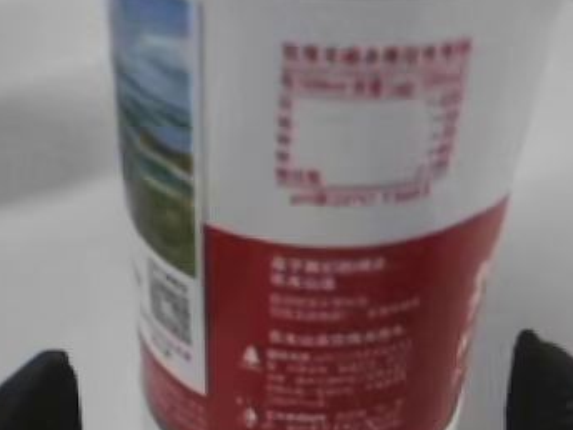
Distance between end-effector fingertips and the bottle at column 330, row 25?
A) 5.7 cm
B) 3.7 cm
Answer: A
